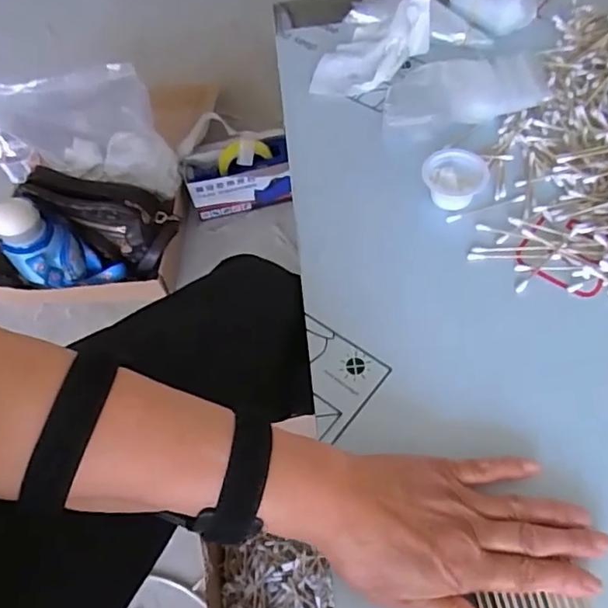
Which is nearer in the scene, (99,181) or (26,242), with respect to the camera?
(26,242)

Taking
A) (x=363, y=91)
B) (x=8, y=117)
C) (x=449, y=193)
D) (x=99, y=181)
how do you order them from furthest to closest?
(x=99, y=181) → (x=8, y=117) → (x=363, y=91) → (x=449, y=193)

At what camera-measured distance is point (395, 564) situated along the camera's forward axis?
0.30m

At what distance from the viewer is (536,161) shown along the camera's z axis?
0.49 metres

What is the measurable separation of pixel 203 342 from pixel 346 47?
35.6 cm

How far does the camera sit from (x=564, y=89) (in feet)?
1.72

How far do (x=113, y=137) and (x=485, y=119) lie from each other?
0.68 metres

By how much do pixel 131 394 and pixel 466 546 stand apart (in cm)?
20.4

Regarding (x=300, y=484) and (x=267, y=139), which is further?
(x=267, y=139)

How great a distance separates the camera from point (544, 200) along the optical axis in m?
0.47

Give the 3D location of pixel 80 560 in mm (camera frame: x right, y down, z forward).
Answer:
(-151, 174, 386)

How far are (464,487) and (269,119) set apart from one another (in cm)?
106.2

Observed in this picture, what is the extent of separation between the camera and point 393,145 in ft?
1.72

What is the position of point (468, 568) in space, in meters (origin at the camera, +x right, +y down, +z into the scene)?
(0.093, 0.150, 0.309)

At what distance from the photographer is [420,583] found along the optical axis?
0.984ft

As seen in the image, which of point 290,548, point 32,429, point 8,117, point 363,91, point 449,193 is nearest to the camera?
point 32,429

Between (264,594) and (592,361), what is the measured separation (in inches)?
18.94

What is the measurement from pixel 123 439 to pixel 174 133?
118.0 cm

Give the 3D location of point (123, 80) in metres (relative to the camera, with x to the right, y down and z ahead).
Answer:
(-0.263, -0.327, 0.843)

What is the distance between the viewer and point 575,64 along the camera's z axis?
536 mm

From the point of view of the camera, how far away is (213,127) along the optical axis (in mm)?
1212

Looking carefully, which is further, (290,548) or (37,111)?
(37,111)

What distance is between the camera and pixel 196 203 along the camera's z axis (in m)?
1.08
